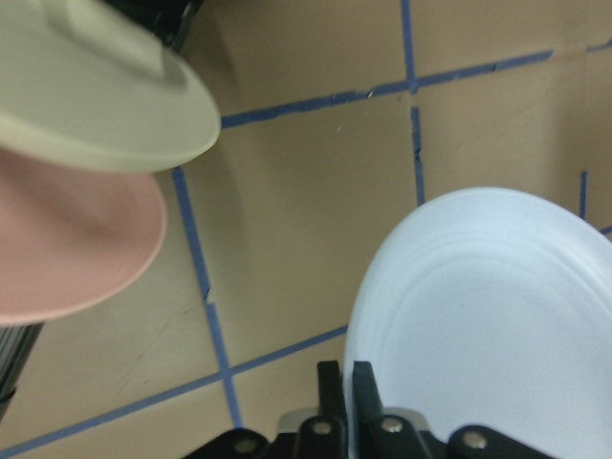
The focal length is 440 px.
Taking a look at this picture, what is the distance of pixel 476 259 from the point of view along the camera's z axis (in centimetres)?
19.6

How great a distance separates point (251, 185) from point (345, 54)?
0.491 ft

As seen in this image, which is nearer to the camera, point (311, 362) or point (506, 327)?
point (506, 327)

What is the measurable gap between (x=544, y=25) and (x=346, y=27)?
0.237m

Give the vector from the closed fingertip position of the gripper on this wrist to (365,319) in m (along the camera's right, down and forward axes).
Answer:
(0.009, -0.025, 0.002)

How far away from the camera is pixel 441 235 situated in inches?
7.39

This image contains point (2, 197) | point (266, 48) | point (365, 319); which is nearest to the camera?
point (365, 319)

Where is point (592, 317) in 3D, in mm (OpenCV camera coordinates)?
(127, 40, 199)

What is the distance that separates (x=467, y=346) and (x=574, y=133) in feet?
1.517

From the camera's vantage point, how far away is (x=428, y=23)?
0.430 meters

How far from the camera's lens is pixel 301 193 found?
43.0 cm

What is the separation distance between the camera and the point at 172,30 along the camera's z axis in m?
0.326

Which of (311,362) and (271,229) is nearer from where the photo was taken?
(271,229)

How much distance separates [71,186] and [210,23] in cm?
17.1

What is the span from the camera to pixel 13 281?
0.239m

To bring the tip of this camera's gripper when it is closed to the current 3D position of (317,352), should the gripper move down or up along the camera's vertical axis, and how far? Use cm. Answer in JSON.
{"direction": "down", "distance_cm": 7.7}

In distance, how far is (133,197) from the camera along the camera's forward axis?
0.314 m

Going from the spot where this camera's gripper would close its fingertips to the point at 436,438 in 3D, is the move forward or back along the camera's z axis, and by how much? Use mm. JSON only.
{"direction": "back", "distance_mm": 45}

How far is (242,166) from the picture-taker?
0.402m

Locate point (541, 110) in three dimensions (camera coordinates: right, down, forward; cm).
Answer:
(26.6, -13.6, 50.7)

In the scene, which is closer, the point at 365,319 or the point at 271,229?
the point at 365,319

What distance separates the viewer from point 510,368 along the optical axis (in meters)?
0.186

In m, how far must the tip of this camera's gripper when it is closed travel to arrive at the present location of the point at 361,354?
0.015

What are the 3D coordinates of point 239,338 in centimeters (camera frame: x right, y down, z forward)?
(-7.1, 11.0, 44.7)

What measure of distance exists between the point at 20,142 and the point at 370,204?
1.081 feet

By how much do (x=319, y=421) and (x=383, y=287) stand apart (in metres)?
0.067

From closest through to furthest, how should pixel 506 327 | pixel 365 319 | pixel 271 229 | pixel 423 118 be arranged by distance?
pixel 365 319, pixel 506 327, pixel 271 229, pixel 423 118
